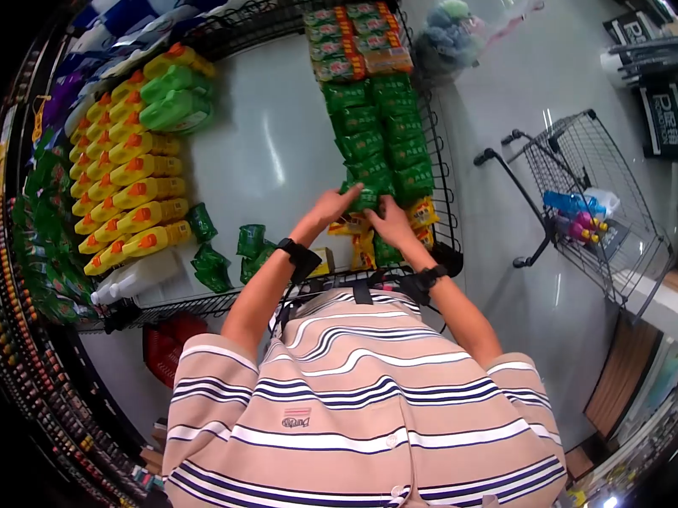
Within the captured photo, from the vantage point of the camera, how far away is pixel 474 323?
1.247 feet

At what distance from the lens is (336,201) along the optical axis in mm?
489

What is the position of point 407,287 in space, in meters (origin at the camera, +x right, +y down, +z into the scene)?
(0.132, 0.065, 0.494)

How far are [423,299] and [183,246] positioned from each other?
71.6 cm

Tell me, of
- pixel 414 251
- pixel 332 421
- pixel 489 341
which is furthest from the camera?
pixel 414 251

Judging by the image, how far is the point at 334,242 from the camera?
727 millimetres

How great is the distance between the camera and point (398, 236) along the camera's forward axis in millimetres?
477

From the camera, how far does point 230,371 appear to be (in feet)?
0.851

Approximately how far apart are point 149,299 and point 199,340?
72.4cm

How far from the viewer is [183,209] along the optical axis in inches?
26.98

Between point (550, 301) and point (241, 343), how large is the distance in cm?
219.8

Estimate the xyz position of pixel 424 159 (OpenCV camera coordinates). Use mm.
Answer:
(196, -225, 561)

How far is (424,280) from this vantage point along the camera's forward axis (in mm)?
452

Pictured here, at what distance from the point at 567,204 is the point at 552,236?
0.237 metres

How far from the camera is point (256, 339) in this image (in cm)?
37.5

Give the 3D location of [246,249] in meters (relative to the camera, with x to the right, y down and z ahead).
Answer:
(-0.265, -0.013, 0.712)

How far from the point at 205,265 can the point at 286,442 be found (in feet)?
2.145

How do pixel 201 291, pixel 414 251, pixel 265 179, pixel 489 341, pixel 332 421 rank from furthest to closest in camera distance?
pixel 265 179, pixel 201 291, pixel 414 251, pixel 489 341, pixel 332 421

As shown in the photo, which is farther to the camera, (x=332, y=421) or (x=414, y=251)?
(x=414, y=251)

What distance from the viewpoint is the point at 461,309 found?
398 mm

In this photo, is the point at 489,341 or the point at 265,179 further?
the point at 265,179

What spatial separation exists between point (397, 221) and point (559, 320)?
84.31 inches

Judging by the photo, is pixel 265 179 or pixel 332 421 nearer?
pixel 332 421
